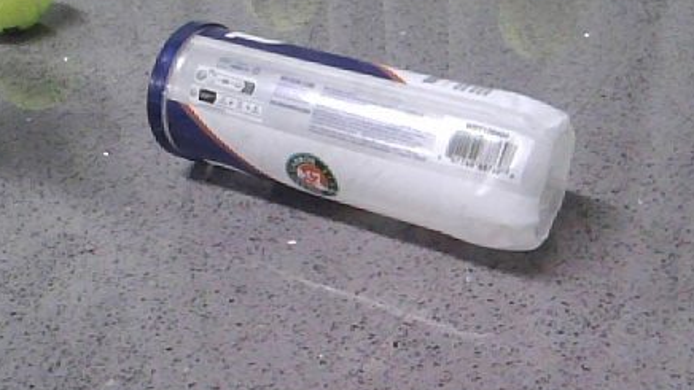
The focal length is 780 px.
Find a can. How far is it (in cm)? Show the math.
Position in the image: (368, 137)
Edge pixels: (153, 68), (566, 190)
Span in the image = sqrt((566 - 153)**2 + (190 - 68)**2) = 431 px
True span ~ 22.1 cm
Distance = focal length * true span / span in the image = 780 * 22.1 / 431 = 40.0 cm
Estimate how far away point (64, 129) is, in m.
0.489
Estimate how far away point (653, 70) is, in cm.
52.1
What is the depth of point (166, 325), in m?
0.366
